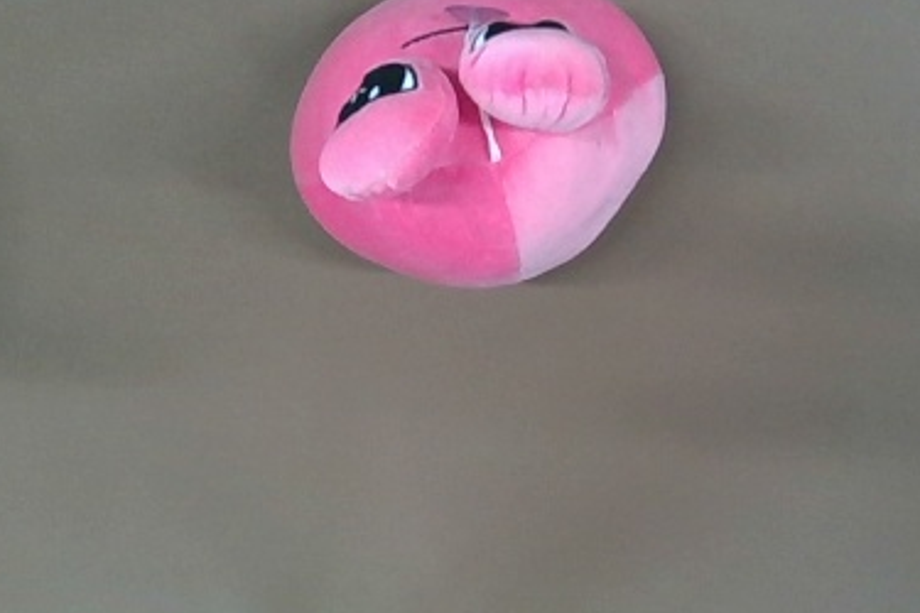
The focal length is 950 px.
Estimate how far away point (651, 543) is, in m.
0.66
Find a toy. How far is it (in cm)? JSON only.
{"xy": [482, 118], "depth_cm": 37.4}
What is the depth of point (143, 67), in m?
0.52
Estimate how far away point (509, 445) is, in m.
0.62
